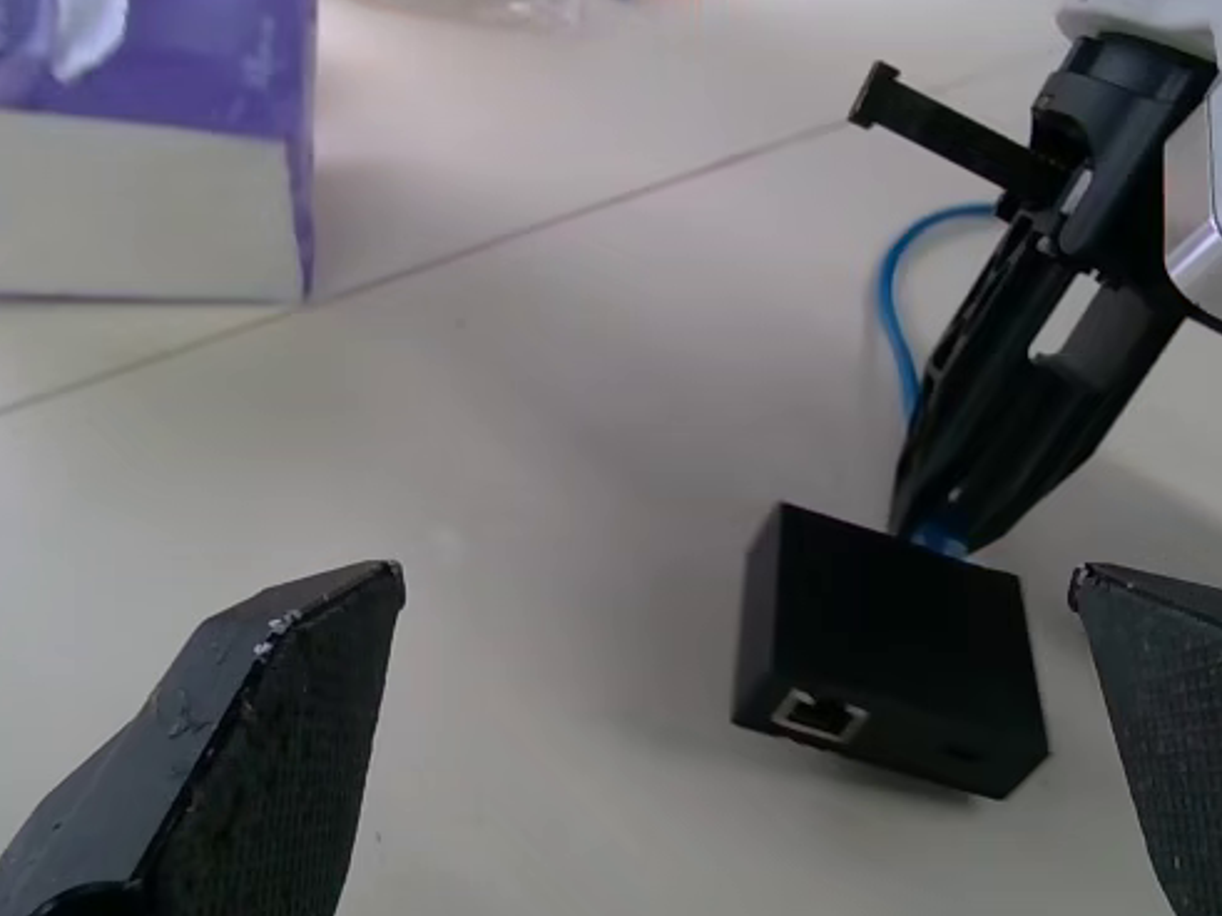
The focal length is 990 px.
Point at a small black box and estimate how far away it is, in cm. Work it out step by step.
Position in the image: (884, 650)
Opposite edges: (746, 610), (1035, 693)
Size in the image = sqrt((1035 - 746)^2 + (693 - 610)^2) = 301 px
Actual size: about 5.6 cm
Distance from the camera = focal length * actual size / size in the image = 990 * 5.6 / 301 = 18.4 cm
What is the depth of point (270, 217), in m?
0.253
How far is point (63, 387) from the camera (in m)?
0.241
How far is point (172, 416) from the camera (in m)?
0.240
